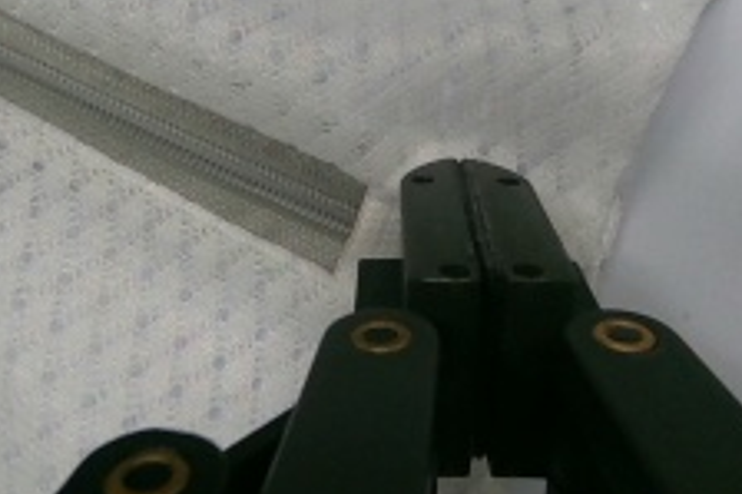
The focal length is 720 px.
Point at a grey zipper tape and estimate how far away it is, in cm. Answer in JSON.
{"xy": [61, 104], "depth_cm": 12.9}
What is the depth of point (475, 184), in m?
0.096
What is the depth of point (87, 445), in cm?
10.0
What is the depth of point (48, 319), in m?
0.107
